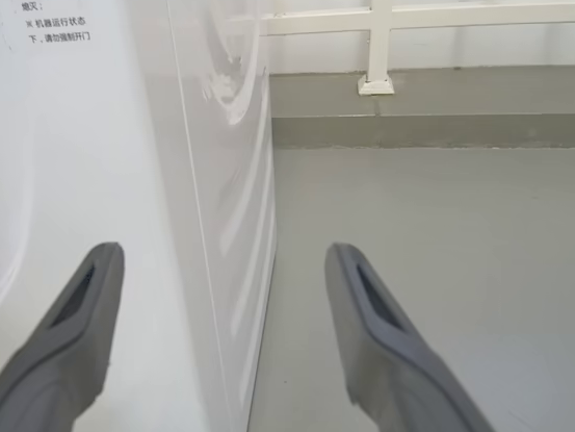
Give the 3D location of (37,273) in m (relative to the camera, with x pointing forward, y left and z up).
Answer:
(0.294, 0.153, -0.035)

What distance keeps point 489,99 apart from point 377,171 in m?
0.28

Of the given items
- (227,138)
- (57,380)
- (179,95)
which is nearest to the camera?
(57,380)

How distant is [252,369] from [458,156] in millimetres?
701

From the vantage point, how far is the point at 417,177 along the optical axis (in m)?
1.02

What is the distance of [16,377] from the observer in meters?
0.07

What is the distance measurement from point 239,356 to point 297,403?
0.15 m

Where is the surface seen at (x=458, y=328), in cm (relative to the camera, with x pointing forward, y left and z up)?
(70.0, -21.7, -14.5)

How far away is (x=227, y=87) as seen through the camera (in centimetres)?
39.7

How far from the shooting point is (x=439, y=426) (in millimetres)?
72

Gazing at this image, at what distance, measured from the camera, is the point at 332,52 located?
4.017ft

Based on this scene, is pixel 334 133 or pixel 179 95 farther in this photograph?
pixel 334 133

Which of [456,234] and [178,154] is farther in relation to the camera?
[456,234]

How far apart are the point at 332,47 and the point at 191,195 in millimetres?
1000

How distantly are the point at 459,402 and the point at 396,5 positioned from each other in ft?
3.92

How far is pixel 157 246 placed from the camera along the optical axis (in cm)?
27.6

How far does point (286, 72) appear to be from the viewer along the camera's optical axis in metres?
1.28

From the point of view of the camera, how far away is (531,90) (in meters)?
1.14

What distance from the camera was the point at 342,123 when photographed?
1.09 meters

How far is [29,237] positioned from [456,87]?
1.06 m

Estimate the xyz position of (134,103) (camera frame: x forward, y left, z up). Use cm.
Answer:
(22.8, 7.1, 5.3)

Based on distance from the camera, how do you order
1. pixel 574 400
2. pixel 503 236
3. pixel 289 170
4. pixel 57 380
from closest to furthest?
1. pixel 57 380
2. pixel 574 400
3. pixel 503 236
4. pixel 289 170

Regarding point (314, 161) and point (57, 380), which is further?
point (314, 161)
